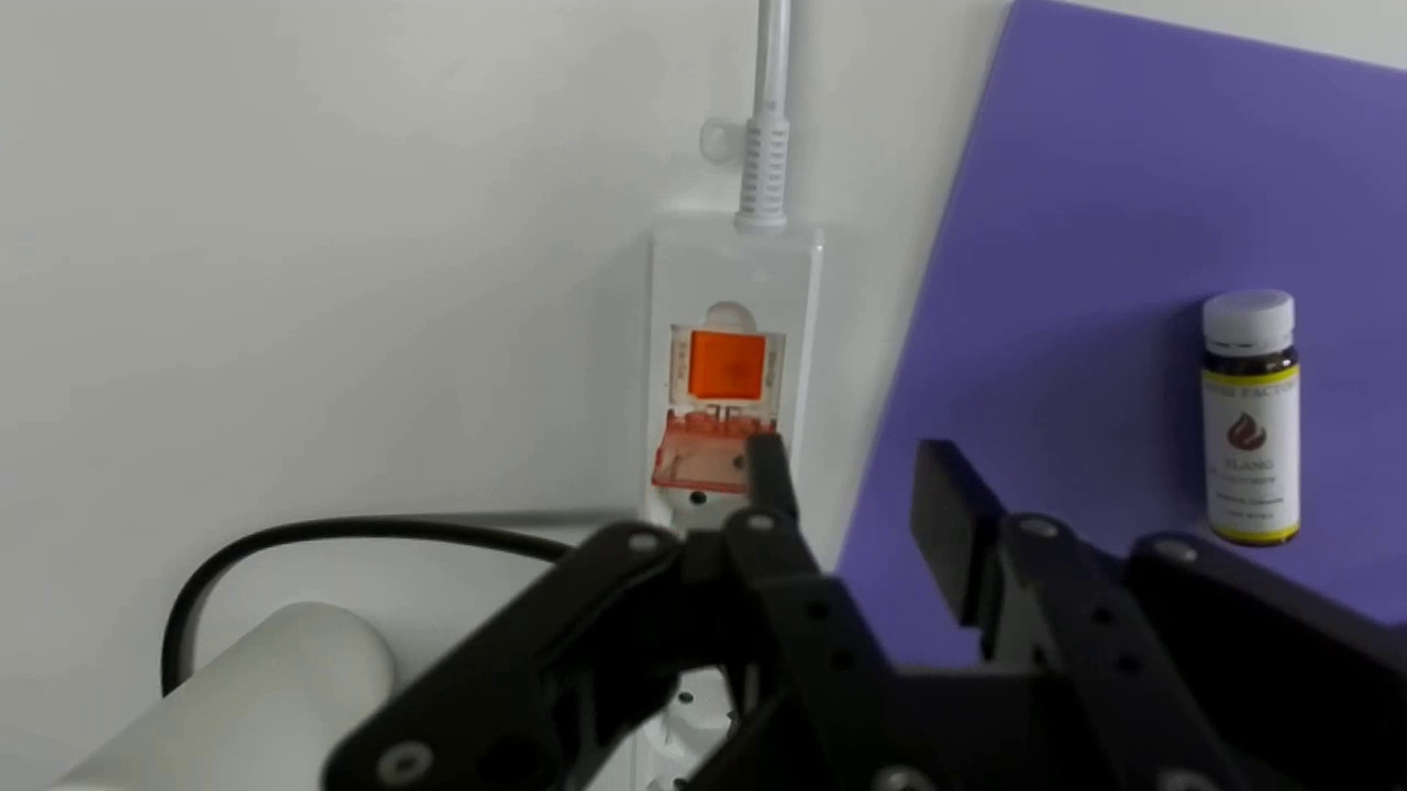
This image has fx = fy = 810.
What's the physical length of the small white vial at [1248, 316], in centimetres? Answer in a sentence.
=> The physical length of the small white vial at [1248, 316] comes to roughly 8.0 cm.
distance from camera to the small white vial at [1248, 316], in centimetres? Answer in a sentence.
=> Relative to the camera, the small white vial at [1248, 316] sits at a depth of 23.1 cm.
